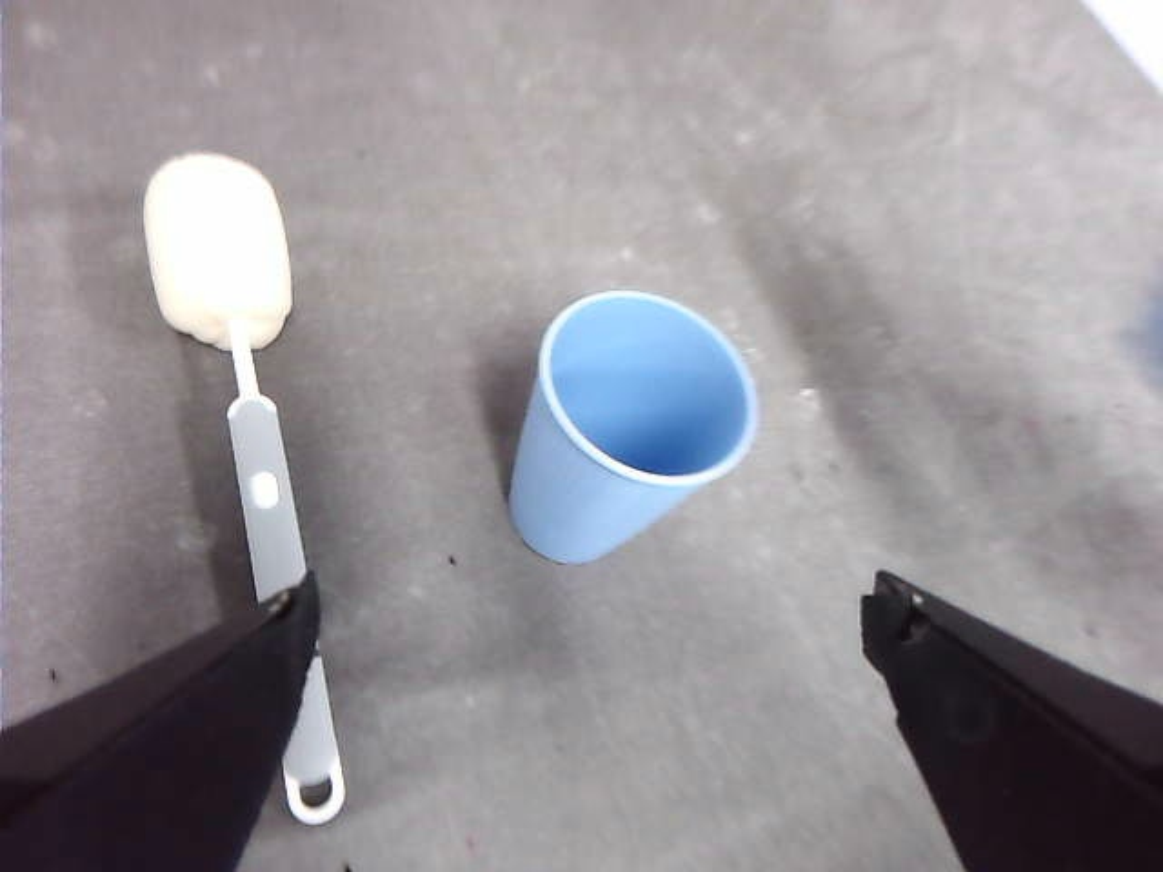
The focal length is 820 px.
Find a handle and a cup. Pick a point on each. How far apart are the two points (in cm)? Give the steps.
Handle: at (313, 771), depth ≈ 29.5 cm
Cup: at (644, 407), depth ≈ 36.2 cm
Gap in the image plane ≈ 18.0 cm
Depth gap = 36.2 - 29.5 = 6.7 cm
Distance = sqrt(gap in the image plane^2 + depth gap^2) = sqrt(18.0^2 + 6.7^2) = 19.2 cm
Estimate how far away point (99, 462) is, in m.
0.33
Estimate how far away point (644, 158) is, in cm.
53.2
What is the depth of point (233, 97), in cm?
44.8
